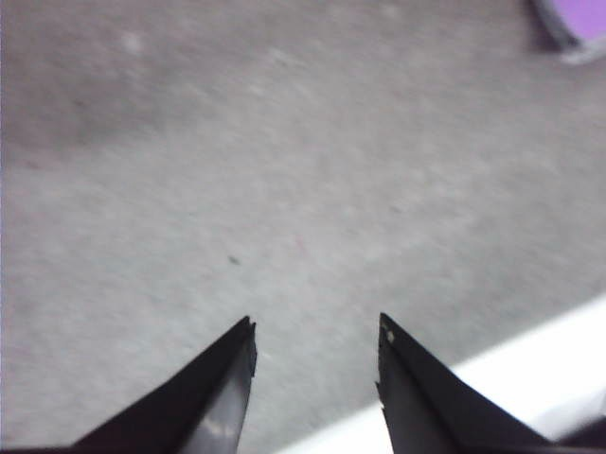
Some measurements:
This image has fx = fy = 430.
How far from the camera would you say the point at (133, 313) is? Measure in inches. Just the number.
10.6

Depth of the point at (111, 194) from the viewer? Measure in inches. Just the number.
9.8

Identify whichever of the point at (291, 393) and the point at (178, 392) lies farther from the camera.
point at (291, 393)

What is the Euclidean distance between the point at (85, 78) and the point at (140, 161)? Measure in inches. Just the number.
2.0

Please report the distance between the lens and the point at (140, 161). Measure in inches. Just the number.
9.8

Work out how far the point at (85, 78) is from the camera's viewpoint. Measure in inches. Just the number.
9.1

